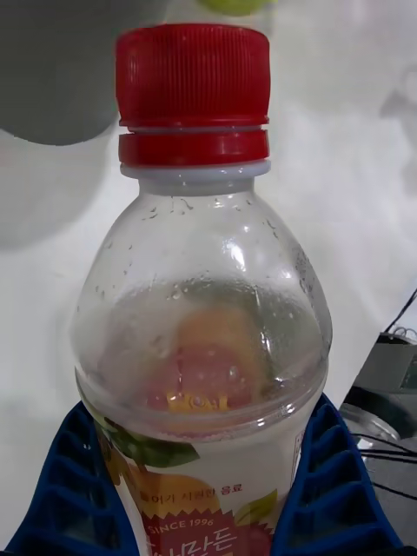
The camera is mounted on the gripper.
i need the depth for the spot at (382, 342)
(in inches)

It's about 26.0 inches away.

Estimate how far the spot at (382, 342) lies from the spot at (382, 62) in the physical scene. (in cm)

I'd say 49.4 centimetres.

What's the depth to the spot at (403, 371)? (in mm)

Estimated at 571 millimetres.

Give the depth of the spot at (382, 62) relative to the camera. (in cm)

Somewhere near 55.5 centimetres.

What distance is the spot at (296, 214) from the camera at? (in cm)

About 44.3 centimetres from the camera.

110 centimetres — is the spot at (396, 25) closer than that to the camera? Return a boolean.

True

